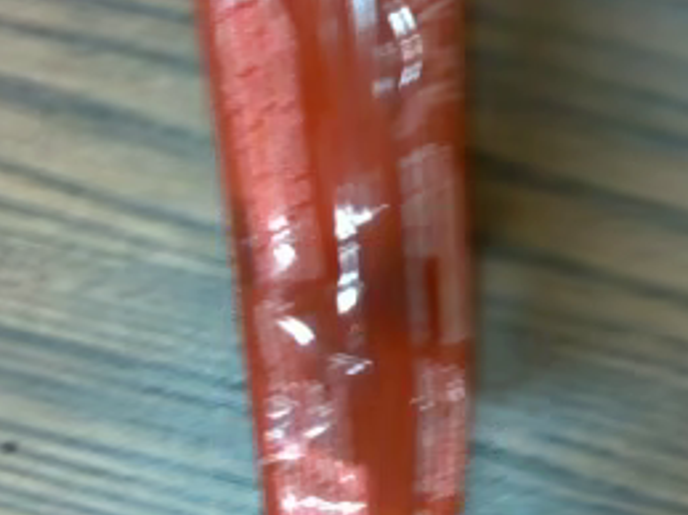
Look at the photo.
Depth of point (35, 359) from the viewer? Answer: 122 mm.
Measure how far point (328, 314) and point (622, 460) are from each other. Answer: 47 mm.
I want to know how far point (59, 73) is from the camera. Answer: 107 mm.
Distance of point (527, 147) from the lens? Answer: 101 mm.
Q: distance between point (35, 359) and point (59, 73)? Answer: 41 mm.
